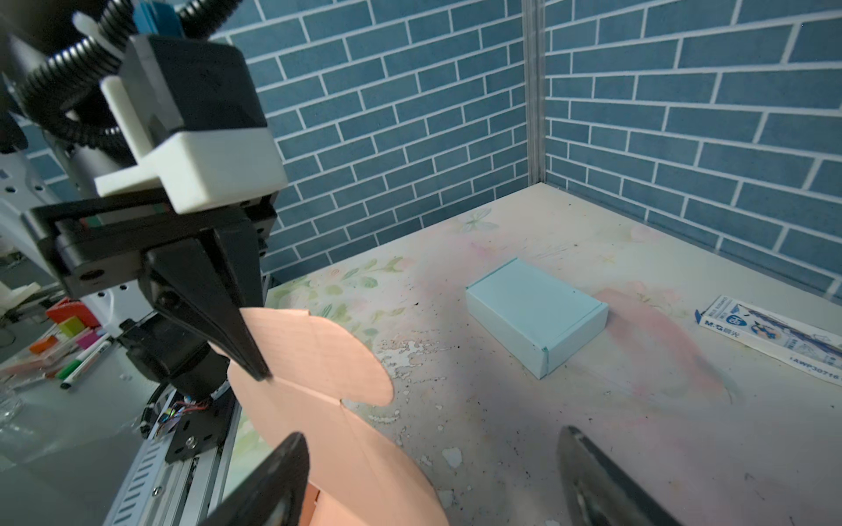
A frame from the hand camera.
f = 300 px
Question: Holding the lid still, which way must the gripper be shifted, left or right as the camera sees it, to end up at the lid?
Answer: left

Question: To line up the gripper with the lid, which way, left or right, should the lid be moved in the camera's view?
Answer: right

